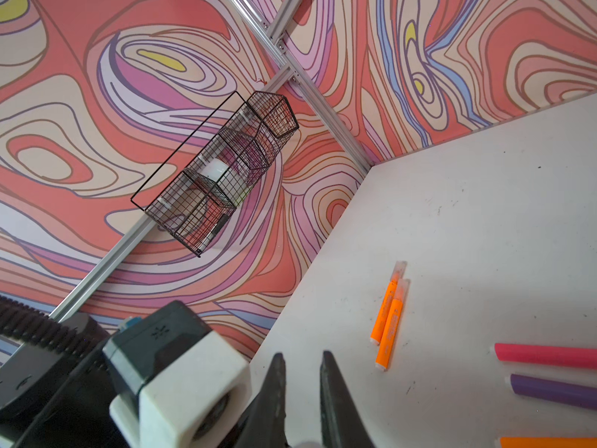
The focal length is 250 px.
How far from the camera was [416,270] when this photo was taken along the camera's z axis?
16.22 inches

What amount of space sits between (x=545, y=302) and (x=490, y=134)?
354 millimetres

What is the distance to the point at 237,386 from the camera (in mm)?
91

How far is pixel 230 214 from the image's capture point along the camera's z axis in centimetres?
52.4

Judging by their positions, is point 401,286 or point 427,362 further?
point 401,286

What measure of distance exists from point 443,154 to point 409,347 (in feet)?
1.368

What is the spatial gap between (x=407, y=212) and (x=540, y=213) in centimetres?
21.8

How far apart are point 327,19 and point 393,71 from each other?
0.194m

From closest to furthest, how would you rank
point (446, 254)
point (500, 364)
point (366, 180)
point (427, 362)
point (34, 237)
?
1. point (500, 364)
2. point (427, 362)
3. point (446, 254)
4. point (34, 237)
5. point (366, 180)

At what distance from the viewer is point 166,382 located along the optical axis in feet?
0.263

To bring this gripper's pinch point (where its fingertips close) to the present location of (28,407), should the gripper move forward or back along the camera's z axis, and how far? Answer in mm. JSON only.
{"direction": "forward", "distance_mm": 27}

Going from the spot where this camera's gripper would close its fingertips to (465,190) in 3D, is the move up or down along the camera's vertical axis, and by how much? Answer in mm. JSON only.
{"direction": "up", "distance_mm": 106}

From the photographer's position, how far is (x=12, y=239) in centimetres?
47.0

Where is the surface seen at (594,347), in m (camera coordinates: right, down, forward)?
(0.258, 0.100, 0.218)

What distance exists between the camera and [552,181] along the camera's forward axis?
34.0cm

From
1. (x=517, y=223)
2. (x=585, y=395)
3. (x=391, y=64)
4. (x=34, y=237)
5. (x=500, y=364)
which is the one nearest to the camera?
(x=585, y=395)

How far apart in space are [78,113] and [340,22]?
599 mm

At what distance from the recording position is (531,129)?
42.4cm

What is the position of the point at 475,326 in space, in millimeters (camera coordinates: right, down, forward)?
(209, 114, 295)

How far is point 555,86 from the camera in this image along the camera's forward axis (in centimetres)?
43.1

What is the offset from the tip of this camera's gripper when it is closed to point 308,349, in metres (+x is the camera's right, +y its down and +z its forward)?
(0.019, 0.174, 0.383)

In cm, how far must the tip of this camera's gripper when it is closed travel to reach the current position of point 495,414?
26.2

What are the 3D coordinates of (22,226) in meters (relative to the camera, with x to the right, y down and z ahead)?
(-0.524, 0.005, 0.477)

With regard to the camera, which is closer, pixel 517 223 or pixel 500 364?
pixel 500 364

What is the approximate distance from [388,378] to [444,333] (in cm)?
9.1

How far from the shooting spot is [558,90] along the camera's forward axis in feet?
1.419

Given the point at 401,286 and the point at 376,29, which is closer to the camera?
the point at 401,286
